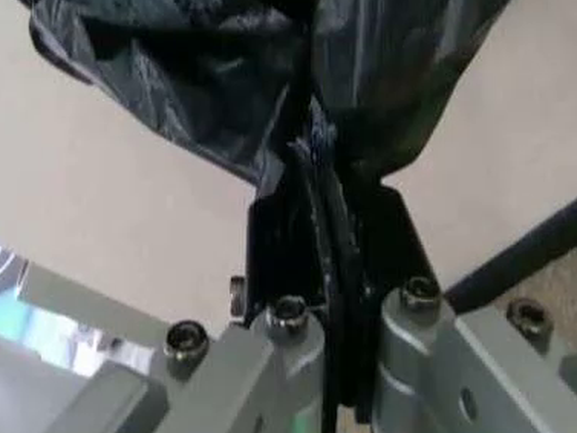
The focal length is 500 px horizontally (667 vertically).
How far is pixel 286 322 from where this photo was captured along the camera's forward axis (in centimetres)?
9.3

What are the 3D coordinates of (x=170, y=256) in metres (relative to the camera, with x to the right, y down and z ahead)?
(-0.147, 0.036, 0.605)

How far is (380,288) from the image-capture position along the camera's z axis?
0.101 meters

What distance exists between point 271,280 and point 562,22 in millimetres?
381

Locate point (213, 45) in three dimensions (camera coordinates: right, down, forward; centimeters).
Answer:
(-2.3, -3.9, 14.6)

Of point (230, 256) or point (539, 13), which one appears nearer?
point (539, 13)

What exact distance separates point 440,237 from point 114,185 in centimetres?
36.5

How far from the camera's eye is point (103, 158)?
496 mm

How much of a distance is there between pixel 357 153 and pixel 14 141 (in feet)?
1.505

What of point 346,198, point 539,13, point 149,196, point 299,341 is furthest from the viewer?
point 149,196

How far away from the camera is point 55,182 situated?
1.705 ft

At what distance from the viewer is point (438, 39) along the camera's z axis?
0.395 feet

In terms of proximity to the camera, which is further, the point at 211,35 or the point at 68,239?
the point at 68,239

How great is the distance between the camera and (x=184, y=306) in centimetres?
67.5

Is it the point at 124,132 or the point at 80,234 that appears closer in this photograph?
the point at 124,132

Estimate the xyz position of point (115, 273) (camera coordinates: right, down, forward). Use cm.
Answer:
(-22.5, 5.5, 63.0)

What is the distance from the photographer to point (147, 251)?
1.966 ft

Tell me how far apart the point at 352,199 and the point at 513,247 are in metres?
0.514

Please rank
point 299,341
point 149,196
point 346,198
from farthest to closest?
1. point 149,196
2. point 346,198
3. point 299,341

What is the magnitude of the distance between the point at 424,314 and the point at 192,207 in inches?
18.46

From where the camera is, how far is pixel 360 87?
0.122 metres

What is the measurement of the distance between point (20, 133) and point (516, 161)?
19.36 inches

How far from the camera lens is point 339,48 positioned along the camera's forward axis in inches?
4.84
